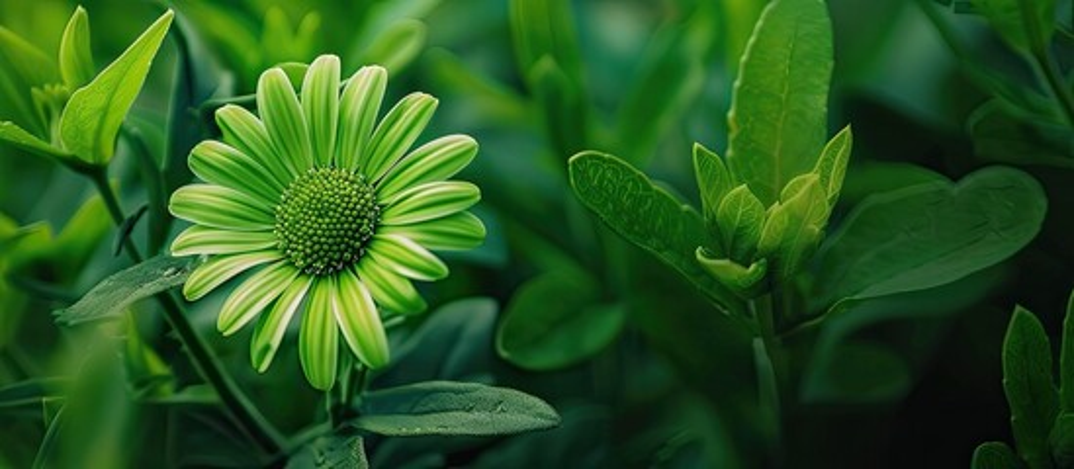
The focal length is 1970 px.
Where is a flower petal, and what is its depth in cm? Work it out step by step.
Position in the image: (319, 337)
Edges: (319, 387), (321, 278)
Apparent size = sqrt((321 - 319)^2 + (387 - 278)^2) = 109 px
Physical size: about 2.0 cm
Depth = focal length * physical size / apparent size = 1970 * 2.0 / 109 = 36.1 cm
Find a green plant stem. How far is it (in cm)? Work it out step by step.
Position in the image: (200, 346)
Edges: (90, 174), (270, 454)
Apparent size = sqrt((270 - 90)^2 + (454 - 174)^2) = 333 px
Physical size: about 6.8 cm
Depth = focal length * physical size / apparent size = 1970 * 6.8 / 333 = 40.2 cm
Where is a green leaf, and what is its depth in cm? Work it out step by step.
Position in the image: (930, 235)
Edges: (814, 284), (1043, 194)
Apparent size = sqrt((1043 - 814)^2 + (284 - 194)^2) = 246 px
Physical size: about 5.1 cm
Depth = focal length * physical size / apparent size = 1970 * 5.1 / 246 = 40.8 cm
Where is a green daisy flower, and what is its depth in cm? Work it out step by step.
Position in the image: (323, 215)
Edges: (233, 333), (413, 94)
Apparent size = sqrt((413 - 233)^2 + (333 - 94)^2) = 299 px
Physical size: about 5.6 cm
Depth = focal length * physical size / apparent size = 1970 * 5.6 / 299 = 36.9 cm
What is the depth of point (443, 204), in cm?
36.1
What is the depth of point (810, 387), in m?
0.49
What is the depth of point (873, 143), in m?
0.52
